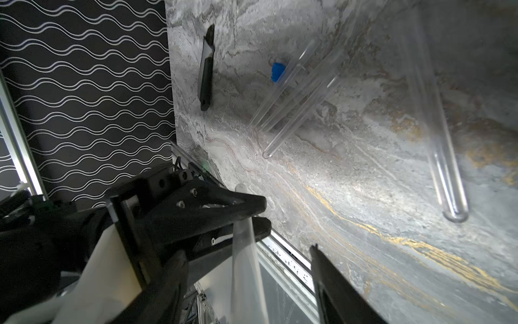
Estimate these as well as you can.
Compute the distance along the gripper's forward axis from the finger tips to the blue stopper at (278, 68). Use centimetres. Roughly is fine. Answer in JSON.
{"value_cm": 20}

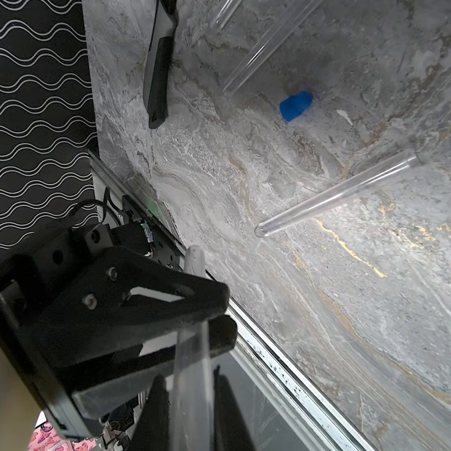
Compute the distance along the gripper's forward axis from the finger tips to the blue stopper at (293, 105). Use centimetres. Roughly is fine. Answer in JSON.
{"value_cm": 17}

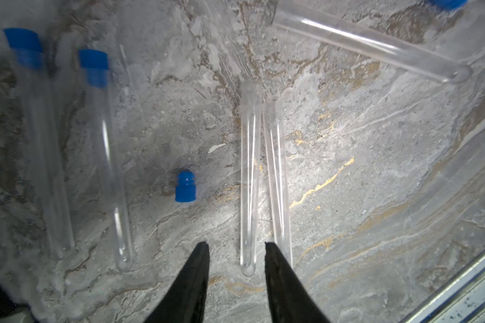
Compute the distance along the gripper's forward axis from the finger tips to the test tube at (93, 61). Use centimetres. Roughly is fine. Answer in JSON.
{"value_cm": 8}

